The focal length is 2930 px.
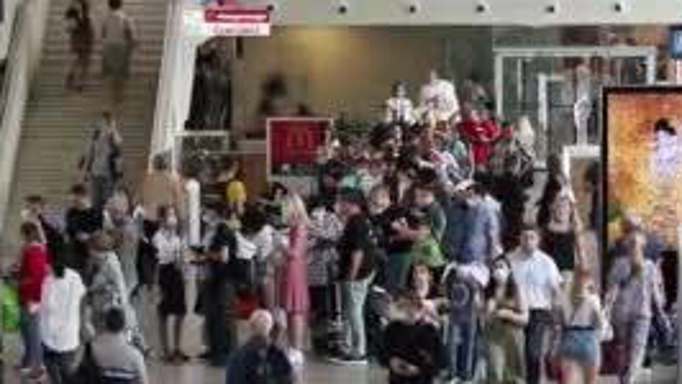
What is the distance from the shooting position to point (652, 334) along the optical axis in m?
22.7

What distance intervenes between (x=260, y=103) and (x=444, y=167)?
64.7ft

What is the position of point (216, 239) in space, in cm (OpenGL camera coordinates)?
(-98, -37, -2312)

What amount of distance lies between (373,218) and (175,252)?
1.63 m

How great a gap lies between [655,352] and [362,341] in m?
2.45

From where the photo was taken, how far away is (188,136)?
108 ft

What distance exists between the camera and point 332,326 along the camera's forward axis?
956 inches

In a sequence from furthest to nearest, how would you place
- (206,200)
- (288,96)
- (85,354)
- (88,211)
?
1. (288,96)
2. (206,200)
3. (88,211)
4. (85,354)

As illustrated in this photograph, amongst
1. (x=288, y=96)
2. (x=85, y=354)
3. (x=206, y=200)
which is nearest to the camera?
(x=85, y=354)

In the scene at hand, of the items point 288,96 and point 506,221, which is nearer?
point 506,221

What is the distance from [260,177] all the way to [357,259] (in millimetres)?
10480

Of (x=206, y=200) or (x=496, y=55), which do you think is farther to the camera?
(x=496, y=55)

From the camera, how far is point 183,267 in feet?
78.2

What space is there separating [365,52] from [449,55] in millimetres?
2148

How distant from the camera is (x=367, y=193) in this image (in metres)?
24.9

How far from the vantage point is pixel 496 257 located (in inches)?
892

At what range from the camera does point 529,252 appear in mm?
20274

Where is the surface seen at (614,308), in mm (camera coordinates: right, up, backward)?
(2025, -865, -21704)

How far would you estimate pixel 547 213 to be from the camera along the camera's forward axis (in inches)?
980

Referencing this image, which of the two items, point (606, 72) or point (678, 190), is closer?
point (678, 190)

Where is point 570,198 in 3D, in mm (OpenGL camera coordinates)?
(1879, -53, -23981)

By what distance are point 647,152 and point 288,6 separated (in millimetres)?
16572

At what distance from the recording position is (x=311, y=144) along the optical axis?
101ft
